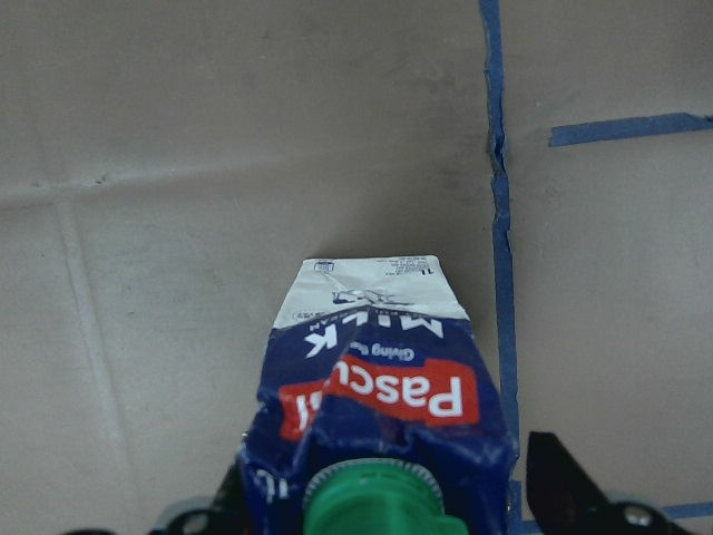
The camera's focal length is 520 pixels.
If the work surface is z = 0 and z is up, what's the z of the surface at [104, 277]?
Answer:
Its height is 0.0 centimeters.
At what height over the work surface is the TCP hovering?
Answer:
I'd estimate 14.1 centimeters.
